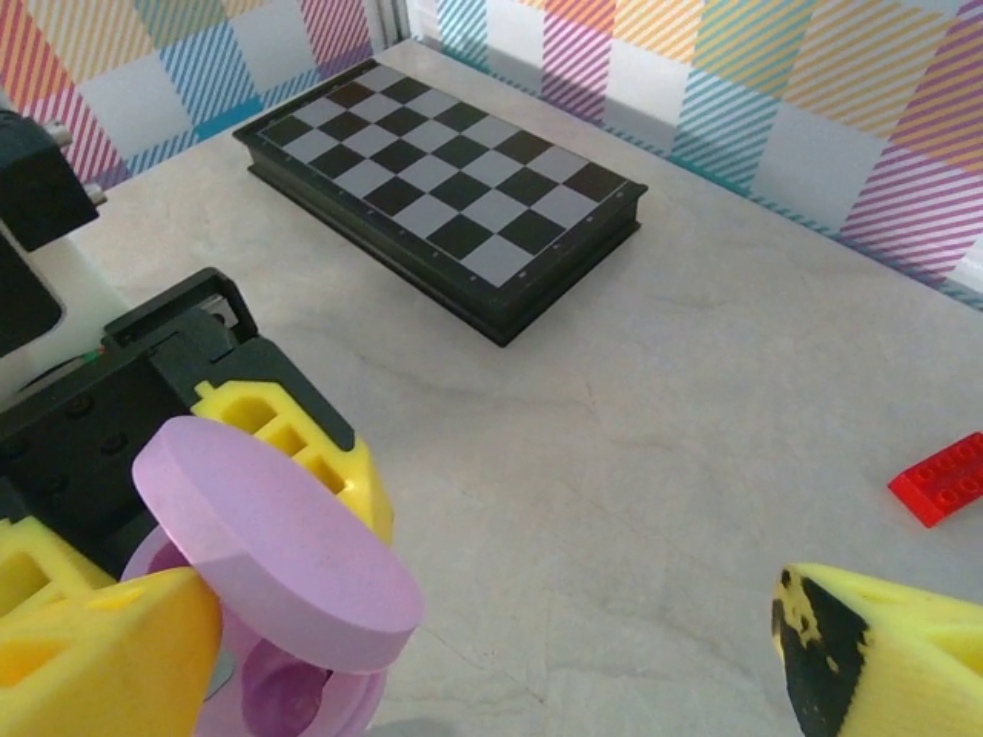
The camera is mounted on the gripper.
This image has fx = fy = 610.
### Fingertips to the chessboard at pixel x=489, y=215: how far? (in inches) A rough figure will do. Answer in JSON.
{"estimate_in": 17}

### I want to know how far the pink-purple charging case at pixel x=323, y=607 is from the camera. (in inches) A rough figure will do. Answer in JSON.
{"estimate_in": 3}

### left or right for the pink-purple charging case at pixel x=323, y=607
Answer in JSON.
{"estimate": "left"}

